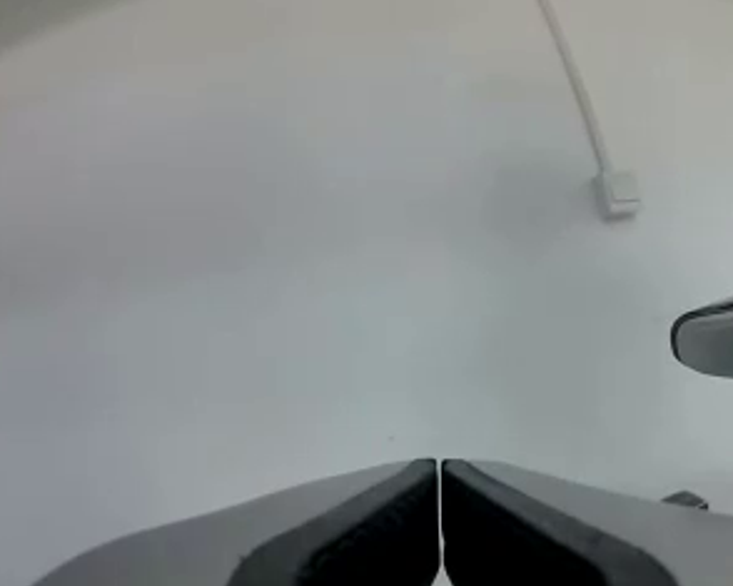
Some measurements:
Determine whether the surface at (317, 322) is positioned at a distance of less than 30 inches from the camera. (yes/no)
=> Yes
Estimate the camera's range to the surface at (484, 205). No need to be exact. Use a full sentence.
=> Judging by eye, the surface at (484, 205) is 24 inches from the camera.
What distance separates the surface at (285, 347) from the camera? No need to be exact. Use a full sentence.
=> Seen from the camera, the surface at (285, 347) lies at a depth of 24 inches.
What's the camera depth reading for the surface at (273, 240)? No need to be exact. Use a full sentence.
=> Judging by eye, the surface at (273, 240) is 25 inches from the camera.
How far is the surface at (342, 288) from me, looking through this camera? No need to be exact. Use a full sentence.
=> The estimated depth of the surface at (342, 288) from the camera is 24 inches.
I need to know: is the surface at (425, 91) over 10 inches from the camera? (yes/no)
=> Yes
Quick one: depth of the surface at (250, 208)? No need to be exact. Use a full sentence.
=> The z-distance from the camera to the surface at (250, 208) is 25 inches.
